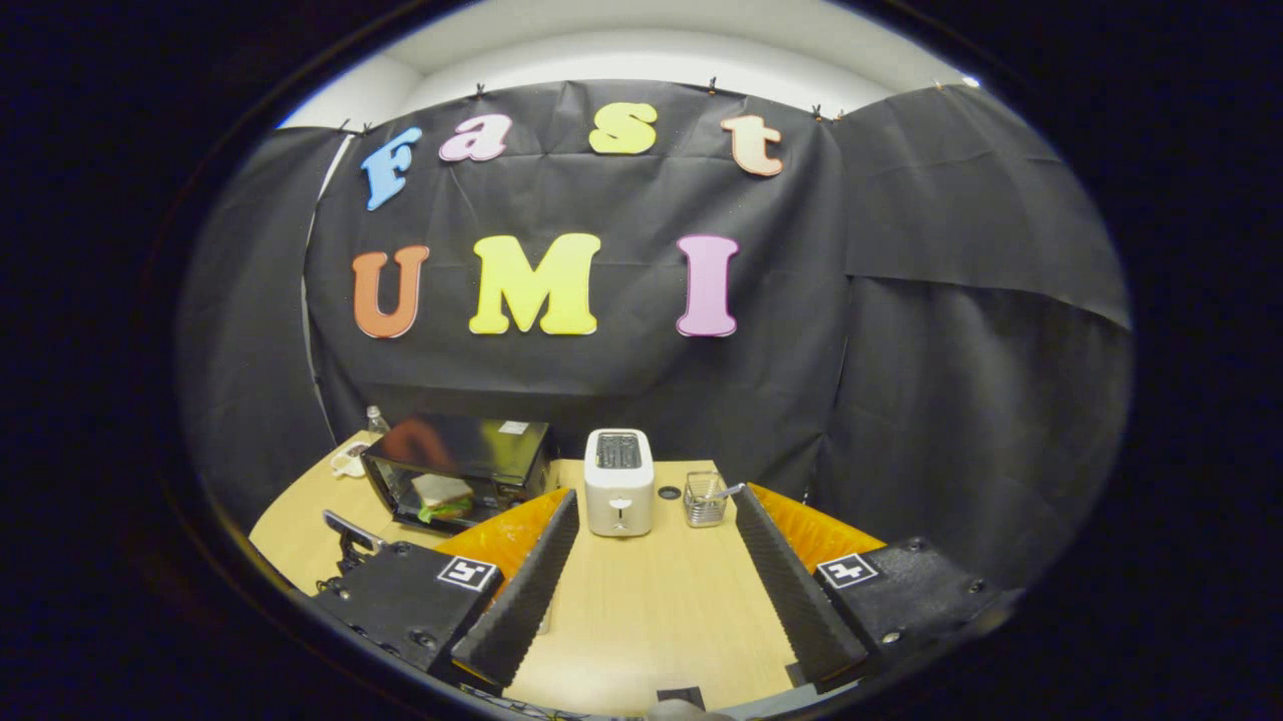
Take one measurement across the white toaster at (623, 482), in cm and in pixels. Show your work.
True size ≈ 11.6 cm
Edge pixels: (584, 482), (654, 482)
Size in the image = 654 − 584 = 70 px
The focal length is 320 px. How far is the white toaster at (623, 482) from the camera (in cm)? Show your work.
Distance from the camera = focal length × true size / size in the image = 320 × 11.6 / 70 = 53.0 cm
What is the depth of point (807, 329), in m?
0.873
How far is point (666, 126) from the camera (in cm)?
71.5
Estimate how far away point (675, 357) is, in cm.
85.4
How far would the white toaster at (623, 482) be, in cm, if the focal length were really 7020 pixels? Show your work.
Distance from the camera = focal length × true size / size in the image = 7020 × 11.6 / 70 = 1163.3 cm
